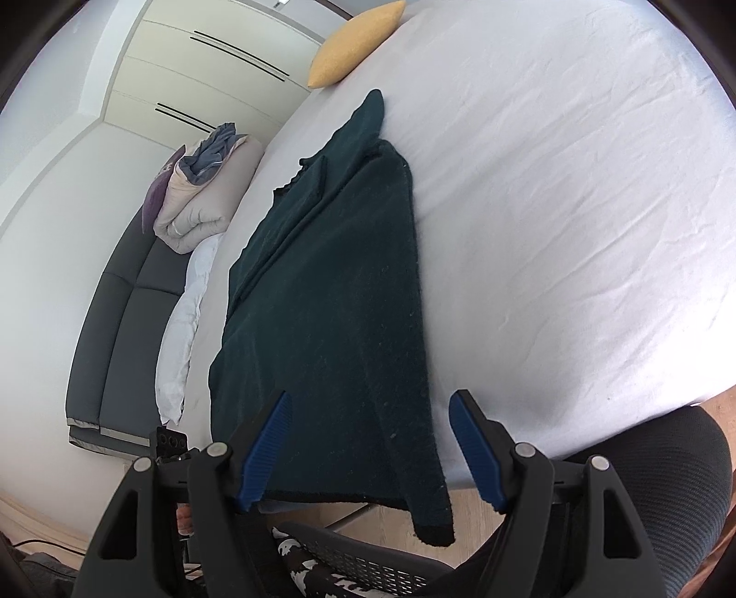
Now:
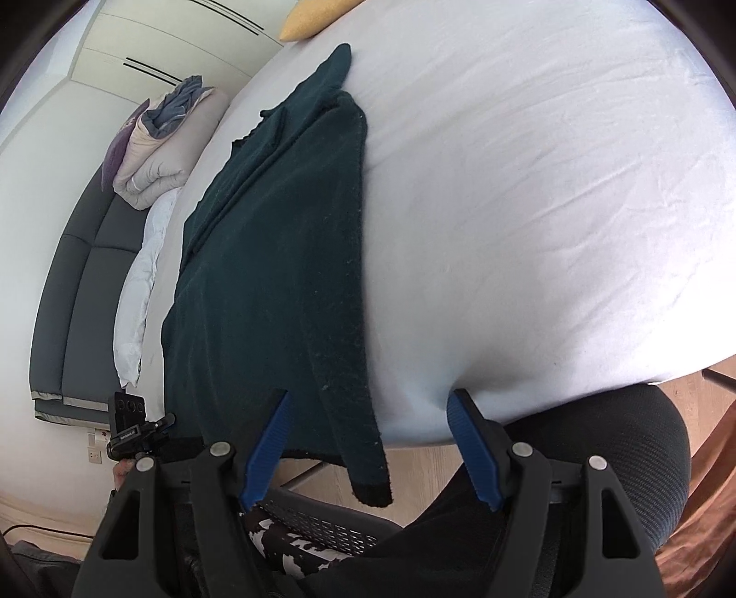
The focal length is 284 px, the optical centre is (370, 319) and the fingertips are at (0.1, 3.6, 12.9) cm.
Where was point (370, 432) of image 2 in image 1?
[436, 477]
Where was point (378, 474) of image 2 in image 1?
[442, 516]
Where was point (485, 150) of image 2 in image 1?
[531, 198]
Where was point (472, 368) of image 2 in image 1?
[531, 409]
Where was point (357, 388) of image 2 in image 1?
[424, 436]
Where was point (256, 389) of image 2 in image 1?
[313, 435]
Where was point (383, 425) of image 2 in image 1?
[447, 469]
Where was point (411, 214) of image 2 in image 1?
[467, 266]
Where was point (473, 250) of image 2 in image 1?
[529, 299]
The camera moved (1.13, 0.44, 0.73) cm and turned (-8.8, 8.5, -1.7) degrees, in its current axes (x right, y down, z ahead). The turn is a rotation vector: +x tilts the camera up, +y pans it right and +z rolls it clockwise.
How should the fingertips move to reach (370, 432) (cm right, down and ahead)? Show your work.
Same point in image 1: (436, 477)
Lens distortion: too large to triangulate
Depth by eye ≈ 13.1 cm
Right of the camera ≈ 0.0 cm
Down from the camera ≈ 5.6 cm
Offset = (right, down, depth) − fingertips = (0.0, 5.6, 13.1) − (0.1, 3.6, 12.9) = (-0.1, 2.0, 0.2) cm
Is that point where the fingertips would close? no
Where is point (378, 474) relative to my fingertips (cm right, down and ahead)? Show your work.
Same point in image 1: (442, 516)
Lens distortion: too large to triangulate
Depth by eye ≈ 12.3 cm
Right of the camera ≈ 0.4 cm
Down from the camera ≈ 7.5 cm
Offset = (right, down, depth) − fingertips = (0.4, 7.5, 12.3) − (0.1, 3.6, 12.9) = (0.3, 3.9, -0.6) cm
Is that point where the fingertips would close? no
